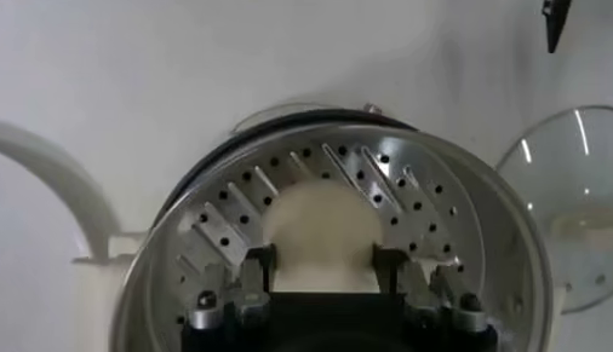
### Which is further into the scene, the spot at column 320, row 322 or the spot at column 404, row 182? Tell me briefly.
I'd go with the spot at column 404, row 182.

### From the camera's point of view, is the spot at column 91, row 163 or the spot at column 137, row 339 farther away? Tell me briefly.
The spot at column 91, row 163 is the farther one.

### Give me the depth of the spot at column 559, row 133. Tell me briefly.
Looks like 0.49 meters.

